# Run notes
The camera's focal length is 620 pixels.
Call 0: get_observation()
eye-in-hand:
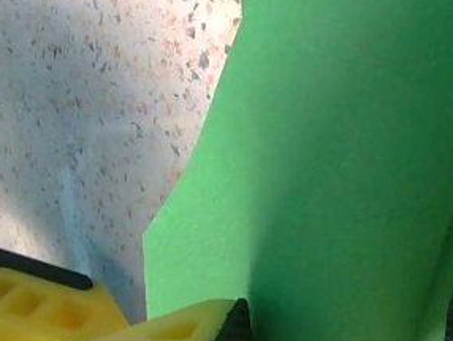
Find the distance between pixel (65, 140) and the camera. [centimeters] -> 20.5
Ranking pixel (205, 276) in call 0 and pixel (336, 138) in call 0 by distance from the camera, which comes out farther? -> pixel (205, 276) in call 0
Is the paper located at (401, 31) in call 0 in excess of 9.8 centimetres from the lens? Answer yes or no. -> No.
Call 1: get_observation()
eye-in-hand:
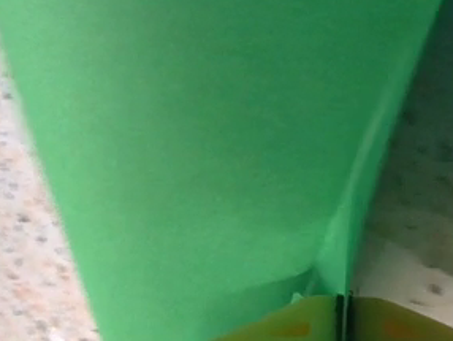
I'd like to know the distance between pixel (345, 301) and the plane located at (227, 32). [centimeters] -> 5.1
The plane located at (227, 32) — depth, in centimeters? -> 11.0
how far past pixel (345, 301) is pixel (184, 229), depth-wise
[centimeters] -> 5.4
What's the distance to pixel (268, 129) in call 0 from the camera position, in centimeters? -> 9.4
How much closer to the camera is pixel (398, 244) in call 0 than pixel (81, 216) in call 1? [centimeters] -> 7.8
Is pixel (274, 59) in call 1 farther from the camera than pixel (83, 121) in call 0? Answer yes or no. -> No.
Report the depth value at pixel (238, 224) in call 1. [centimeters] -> 13.1
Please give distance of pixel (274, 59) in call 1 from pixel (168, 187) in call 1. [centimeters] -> 4.4
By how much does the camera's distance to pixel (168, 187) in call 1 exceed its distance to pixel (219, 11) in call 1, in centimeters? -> 2.9
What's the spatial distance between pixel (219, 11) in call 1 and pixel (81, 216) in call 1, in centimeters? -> 7.6
